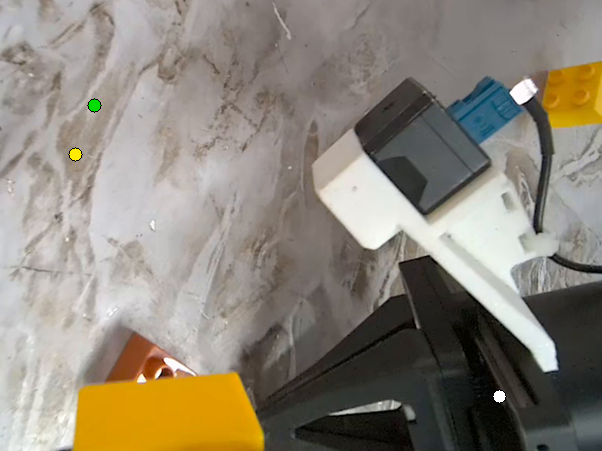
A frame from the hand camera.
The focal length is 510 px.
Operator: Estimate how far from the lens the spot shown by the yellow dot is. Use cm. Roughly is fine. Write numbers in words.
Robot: eighteen centimetres
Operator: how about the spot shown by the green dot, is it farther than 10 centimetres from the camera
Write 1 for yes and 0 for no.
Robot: 1
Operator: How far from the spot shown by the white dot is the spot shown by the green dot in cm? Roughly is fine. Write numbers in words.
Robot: seventeen centimetres
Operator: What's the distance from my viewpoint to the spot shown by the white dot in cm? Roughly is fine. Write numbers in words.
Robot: nineteen centimetres
